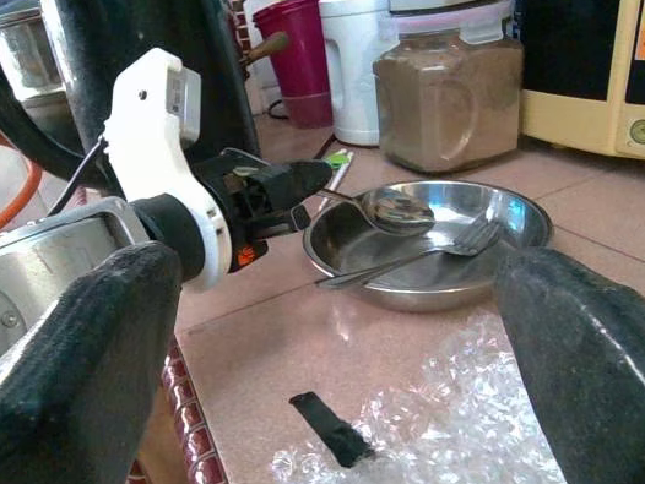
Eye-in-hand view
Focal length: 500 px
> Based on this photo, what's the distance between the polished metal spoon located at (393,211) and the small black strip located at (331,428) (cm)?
About 19.6 centimetres.
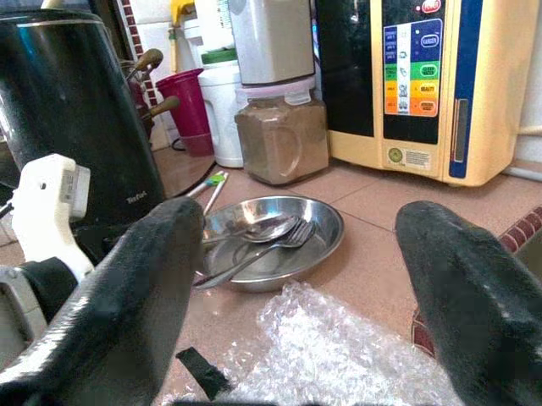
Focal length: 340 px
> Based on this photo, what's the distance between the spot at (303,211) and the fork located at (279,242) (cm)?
About 5.6 centimetres.
